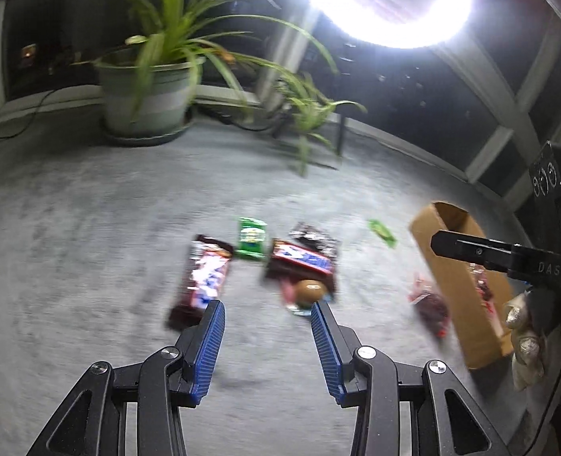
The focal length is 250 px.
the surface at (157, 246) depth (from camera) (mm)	204
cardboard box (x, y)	(460, 281)
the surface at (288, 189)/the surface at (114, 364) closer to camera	surface at (114, 364)
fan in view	0.
